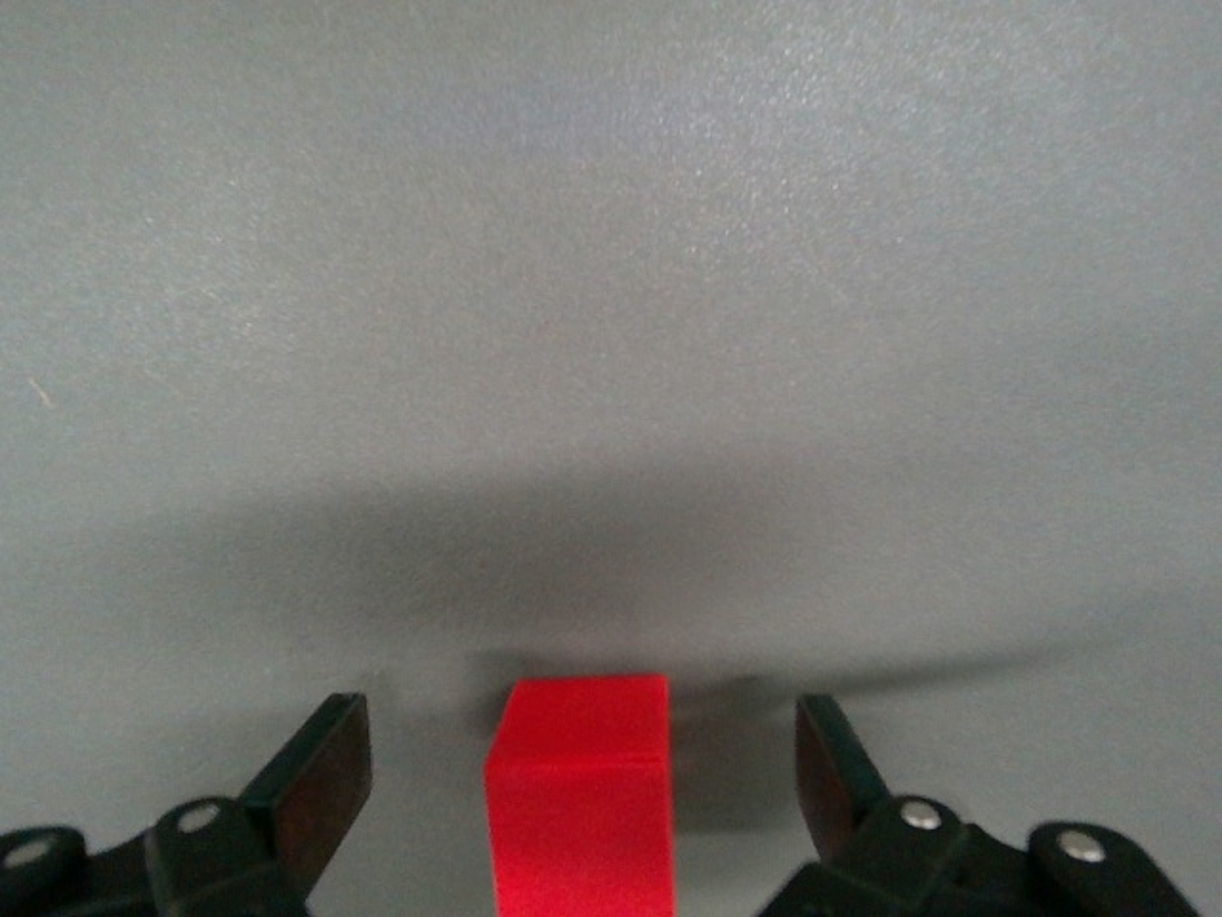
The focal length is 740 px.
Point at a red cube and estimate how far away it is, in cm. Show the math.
Location: (583, 793)
Edges: (486, 799), (673, 795)
Size in the image = √((673 − 486)² + (799 − 795)²) = 187 px
Real size ≈ 3.3 cm
Depth = focal length × real size / size in the image = 740 × 3.3 / 187 = 13.1 cm
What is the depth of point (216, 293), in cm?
16.0
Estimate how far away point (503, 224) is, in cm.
15.5
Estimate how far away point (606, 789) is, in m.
0.128
